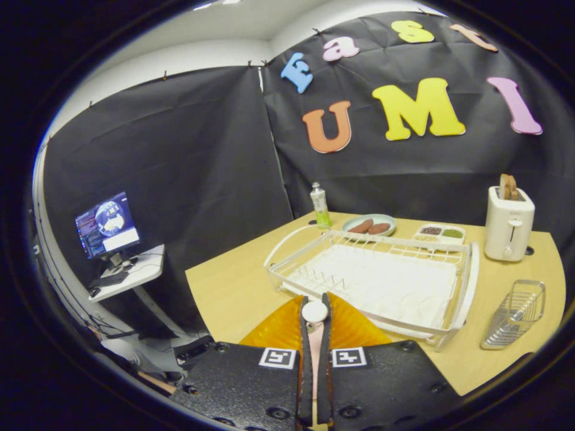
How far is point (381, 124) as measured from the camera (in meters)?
0.662

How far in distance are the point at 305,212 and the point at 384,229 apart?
0.687 m

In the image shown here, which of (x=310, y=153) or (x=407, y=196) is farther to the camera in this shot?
(x=310, y=153)

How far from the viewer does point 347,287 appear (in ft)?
1.229

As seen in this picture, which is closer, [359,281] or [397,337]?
[397,337]

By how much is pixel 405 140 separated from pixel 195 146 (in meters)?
1.025

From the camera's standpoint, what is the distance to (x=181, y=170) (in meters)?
0.898

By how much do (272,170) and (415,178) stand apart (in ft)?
2.672

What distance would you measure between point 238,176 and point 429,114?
101.2cm

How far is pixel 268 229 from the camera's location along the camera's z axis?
1.198 m

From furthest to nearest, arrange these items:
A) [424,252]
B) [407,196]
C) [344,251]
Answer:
[407,196] → [344,251] → [424,252]

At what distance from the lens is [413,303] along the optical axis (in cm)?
26.0

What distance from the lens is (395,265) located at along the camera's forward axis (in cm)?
39.2

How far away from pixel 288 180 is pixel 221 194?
456mm

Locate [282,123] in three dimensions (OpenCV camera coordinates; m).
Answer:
(-0.052, -0.649, 1.058)

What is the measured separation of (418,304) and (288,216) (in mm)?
1053

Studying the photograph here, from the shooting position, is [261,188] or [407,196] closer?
[407,196]

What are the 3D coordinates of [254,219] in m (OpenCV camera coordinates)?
(-0.199, 0.026, 1.142)

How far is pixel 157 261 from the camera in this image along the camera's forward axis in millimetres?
780

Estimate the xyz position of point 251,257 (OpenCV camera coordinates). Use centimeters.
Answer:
(-13.8, 17.6, 69.8)

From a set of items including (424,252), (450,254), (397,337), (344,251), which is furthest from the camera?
(344,251)

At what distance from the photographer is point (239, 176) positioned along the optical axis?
3.493 ft

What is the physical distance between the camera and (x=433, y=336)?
0.543 ft
